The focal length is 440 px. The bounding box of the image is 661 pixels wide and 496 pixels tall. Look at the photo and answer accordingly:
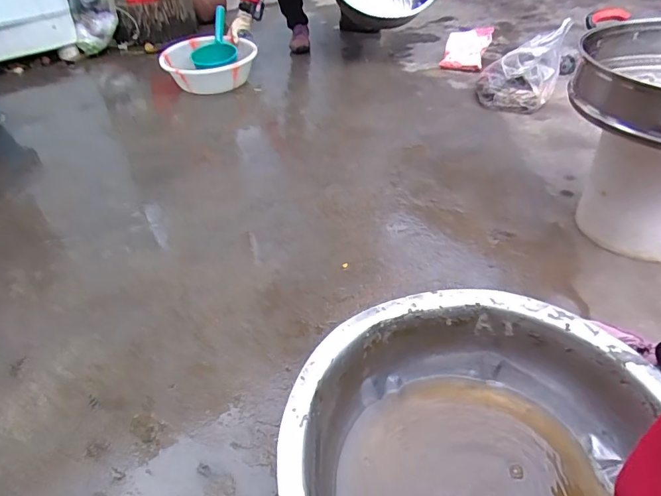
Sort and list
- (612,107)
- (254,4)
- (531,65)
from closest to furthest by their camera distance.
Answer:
(612,107), (531,65), (254,4)

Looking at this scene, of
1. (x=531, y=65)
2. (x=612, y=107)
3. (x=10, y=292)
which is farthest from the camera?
(x=531, y=65)

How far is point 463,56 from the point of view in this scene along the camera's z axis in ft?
5.428

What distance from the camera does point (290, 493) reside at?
0.424m

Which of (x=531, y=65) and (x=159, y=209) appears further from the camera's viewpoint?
(x=531, y=65)

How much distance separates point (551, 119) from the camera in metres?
1.323

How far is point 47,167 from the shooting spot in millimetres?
1189

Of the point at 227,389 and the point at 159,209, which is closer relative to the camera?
the point at 227,389

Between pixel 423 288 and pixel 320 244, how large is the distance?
23.8 cm

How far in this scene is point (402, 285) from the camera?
2.643 ft

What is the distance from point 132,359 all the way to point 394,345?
16.83 inches

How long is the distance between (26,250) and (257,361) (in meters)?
0.607

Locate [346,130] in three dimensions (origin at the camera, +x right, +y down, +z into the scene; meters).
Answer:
(0.047, -0.349, 1.315)

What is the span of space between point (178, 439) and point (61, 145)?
1.050 metres

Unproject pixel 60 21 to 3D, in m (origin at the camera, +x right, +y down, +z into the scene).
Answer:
(-1.070, -0.894, 1.718)

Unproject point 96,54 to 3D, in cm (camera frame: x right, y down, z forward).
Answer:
(-100.1, -82.5, 185.9)

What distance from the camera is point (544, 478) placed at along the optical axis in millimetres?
519

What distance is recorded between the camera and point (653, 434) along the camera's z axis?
10.99 inches

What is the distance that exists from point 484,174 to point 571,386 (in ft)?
2.107

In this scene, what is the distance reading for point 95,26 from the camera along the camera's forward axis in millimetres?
1790

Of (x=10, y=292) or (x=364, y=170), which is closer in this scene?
(x=10, y=292)

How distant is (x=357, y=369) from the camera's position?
57.9cm

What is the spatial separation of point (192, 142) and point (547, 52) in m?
1.049
